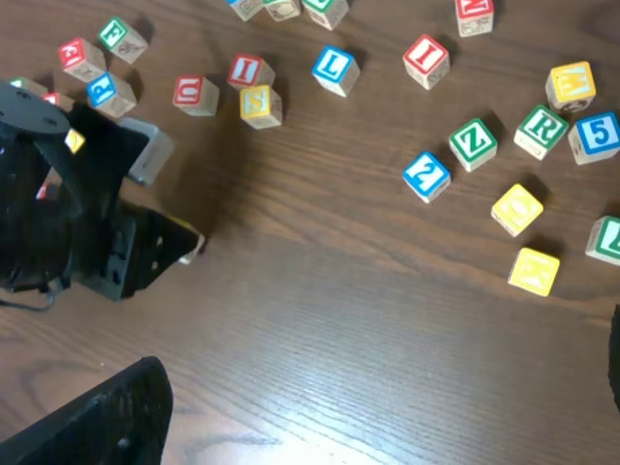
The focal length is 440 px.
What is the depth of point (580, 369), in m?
0.350
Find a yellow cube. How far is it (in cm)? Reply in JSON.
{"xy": [516, 209], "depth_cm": 35.1}
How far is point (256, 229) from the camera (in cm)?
42.7
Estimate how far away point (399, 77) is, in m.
0.419
